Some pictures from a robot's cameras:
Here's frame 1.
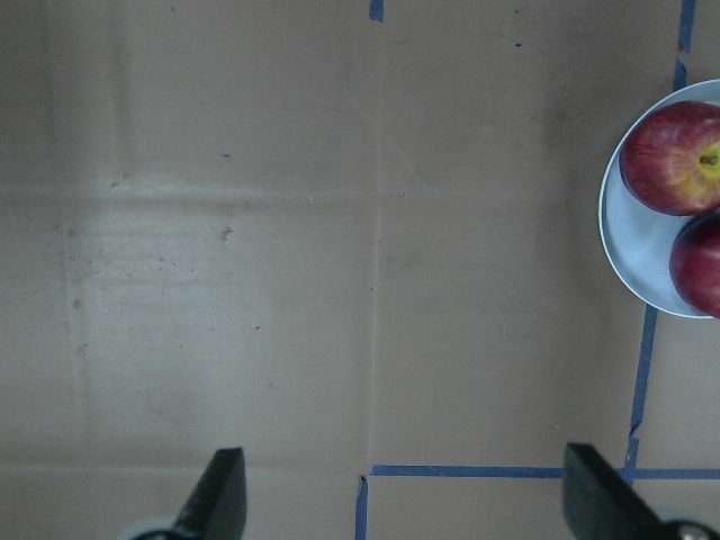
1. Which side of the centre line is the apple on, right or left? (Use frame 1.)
Right
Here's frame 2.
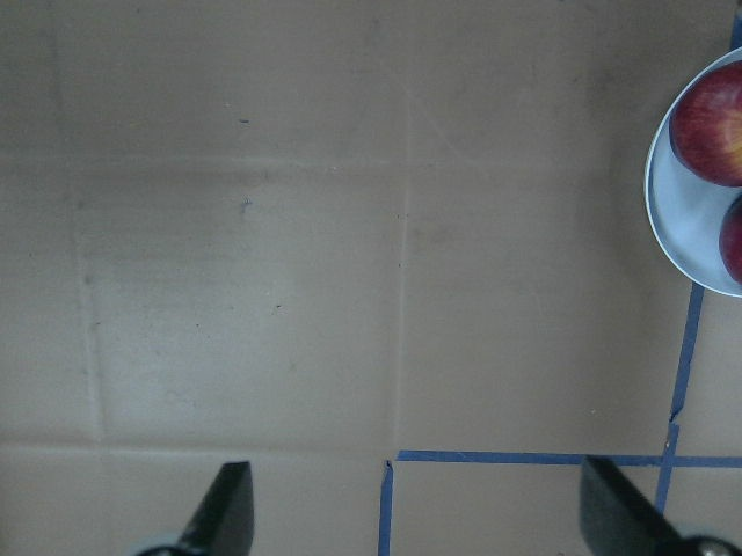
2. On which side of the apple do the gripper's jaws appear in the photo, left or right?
Left
